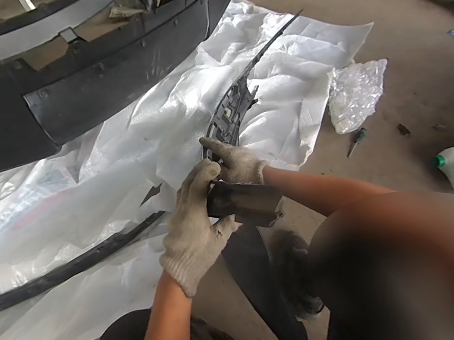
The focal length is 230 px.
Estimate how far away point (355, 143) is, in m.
1.063
